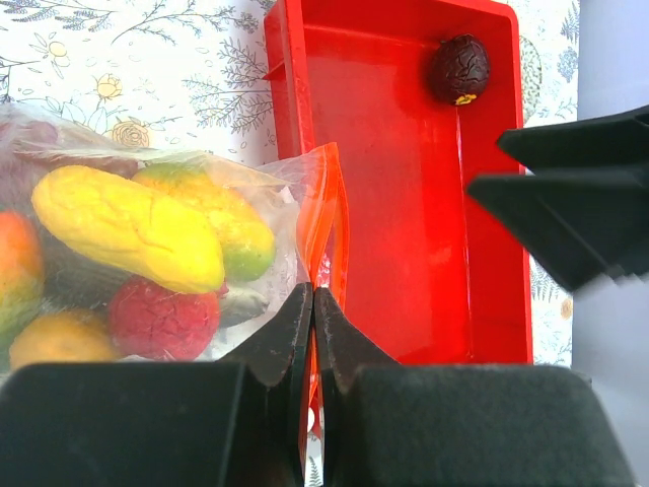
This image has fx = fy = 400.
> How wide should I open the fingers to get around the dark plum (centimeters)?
about 6.4 cm
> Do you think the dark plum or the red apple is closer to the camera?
the red apple
